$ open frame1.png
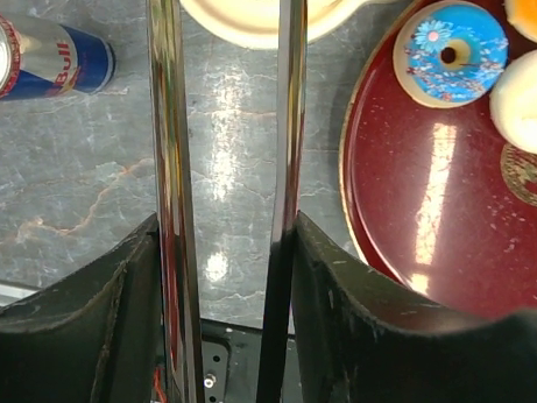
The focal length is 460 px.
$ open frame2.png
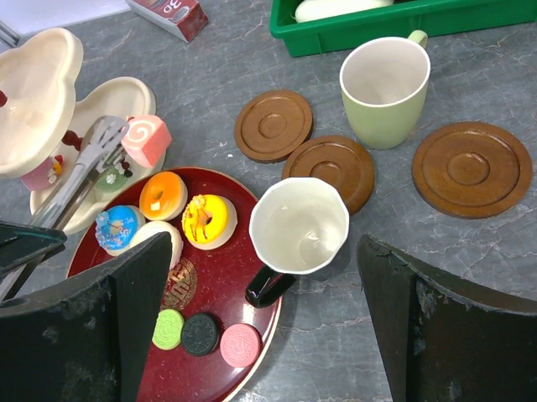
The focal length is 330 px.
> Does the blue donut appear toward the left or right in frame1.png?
Right
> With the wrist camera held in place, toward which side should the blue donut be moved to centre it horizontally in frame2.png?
Right
